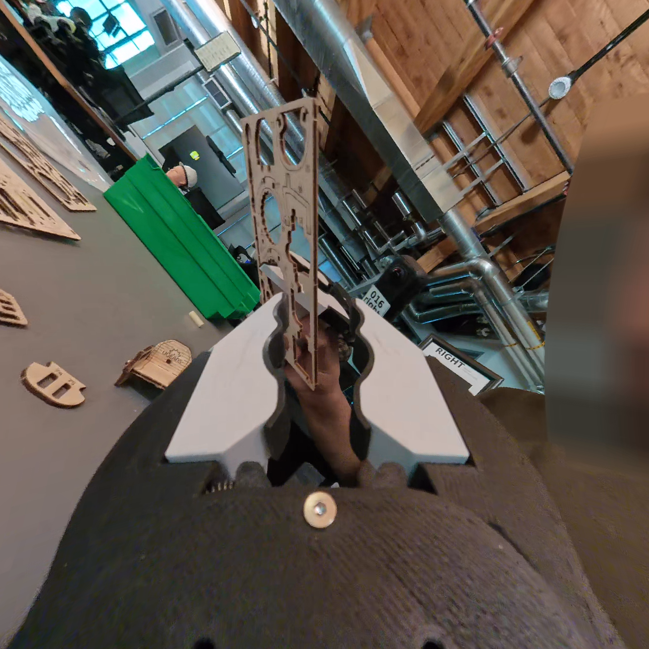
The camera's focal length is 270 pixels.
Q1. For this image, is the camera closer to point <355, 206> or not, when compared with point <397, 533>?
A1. no

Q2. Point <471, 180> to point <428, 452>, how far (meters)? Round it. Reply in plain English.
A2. The Euclidean distance from point <471, 180> to point <428, 452> measures 3.8m.

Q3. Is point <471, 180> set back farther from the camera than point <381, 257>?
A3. no

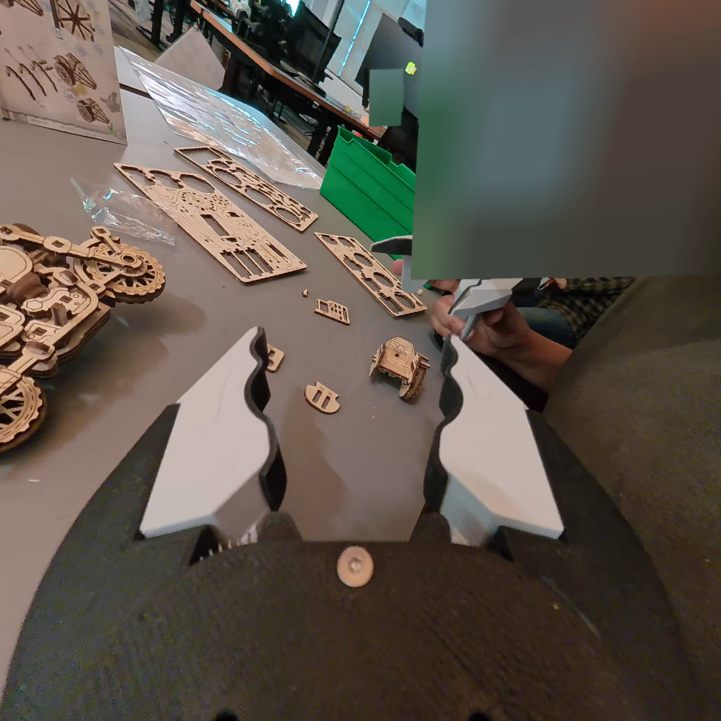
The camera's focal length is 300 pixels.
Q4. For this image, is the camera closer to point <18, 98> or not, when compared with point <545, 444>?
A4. no

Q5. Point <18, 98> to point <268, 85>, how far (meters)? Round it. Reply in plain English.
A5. The Euclidean distance from point <18, 98> to point <268, 85> measures 2.3m.

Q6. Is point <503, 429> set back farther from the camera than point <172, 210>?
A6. no

